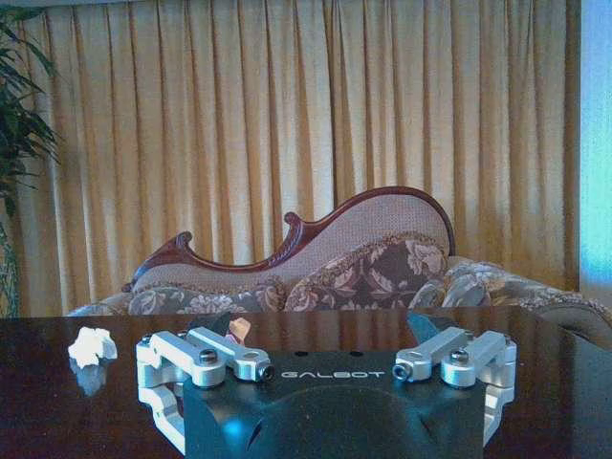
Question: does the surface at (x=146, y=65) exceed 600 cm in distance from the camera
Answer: no

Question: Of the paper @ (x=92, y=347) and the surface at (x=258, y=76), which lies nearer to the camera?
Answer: the paper @ (x=92, y=347)

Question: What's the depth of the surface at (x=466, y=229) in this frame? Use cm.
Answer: 243.6 cm

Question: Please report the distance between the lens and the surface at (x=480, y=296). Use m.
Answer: 1.030 m

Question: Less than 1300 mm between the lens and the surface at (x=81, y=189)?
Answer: no

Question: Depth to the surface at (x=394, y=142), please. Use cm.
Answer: 242.9 cm

